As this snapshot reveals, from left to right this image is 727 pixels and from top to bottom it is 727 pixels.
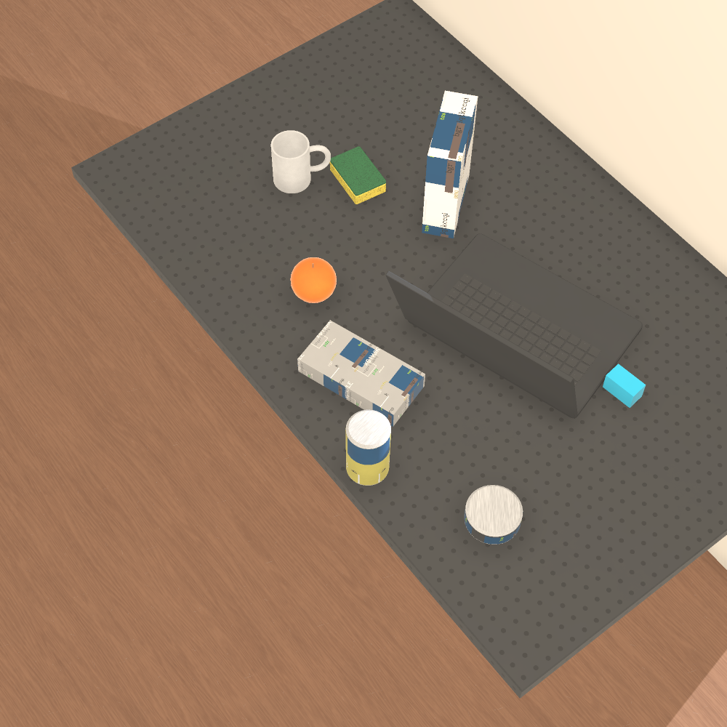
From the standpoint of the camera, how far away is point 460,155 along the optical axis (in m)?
2.143

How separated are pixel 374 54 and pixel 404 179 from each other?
1.030ft

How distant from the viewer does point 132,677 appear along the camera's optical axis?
2662mm

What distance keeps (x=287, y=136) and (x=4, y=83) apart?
1495 millimetres

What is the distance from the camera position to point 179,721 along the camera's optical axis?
261.5 centimetres

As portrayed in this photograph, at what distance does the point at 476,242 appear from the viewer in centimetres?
228.5

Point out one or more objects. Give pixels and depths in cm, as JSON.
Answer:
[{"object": "box", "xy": [360, 372], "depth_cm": 211.1}, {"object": "sponge", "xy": [358, 175], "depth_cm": 234.1}]

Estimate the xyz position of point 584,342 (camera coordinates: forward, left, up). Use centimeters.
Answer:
(217.5, -35.7, 3.5)

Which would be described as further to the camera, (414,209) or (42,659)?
(42,659)

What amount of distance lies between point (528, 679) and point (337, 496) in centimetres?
105.2

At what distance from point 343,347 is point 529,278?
34.7cm

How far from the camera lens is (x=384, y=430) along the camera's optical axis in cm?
195.8

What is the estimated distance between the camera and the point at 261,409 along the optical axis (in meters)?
2.999

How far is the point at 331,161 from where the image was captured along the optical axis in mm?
2359

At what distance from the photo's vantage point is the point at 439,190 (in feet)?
7.240

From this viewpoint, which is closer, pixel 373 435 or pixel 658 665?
pixel 373 435

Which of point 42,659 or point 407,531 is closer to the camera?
point 407,531

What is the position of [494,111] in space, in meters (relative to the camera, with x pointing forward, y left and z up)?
(2.465, -0.240, 0.461)
